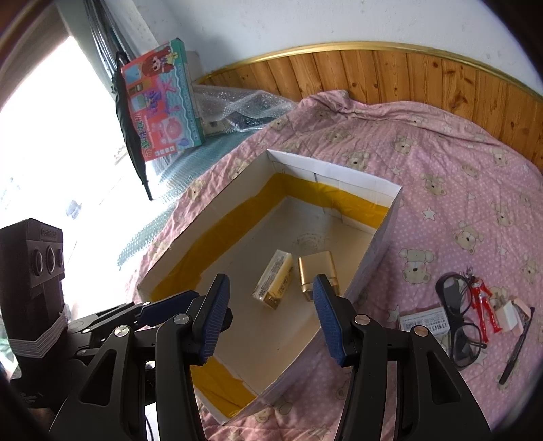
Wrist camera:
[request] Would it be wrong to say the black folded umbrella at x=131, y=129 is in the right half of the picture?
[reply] yes
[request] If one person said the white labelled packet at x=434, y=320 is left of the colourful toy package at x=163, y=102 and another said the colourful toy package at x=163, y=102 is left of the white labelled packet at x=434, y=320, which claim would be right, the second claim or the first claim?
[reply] the second claim
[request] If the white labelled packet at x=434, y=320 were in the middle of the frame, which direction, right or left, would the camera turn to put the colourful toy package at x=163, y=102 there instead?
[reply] left
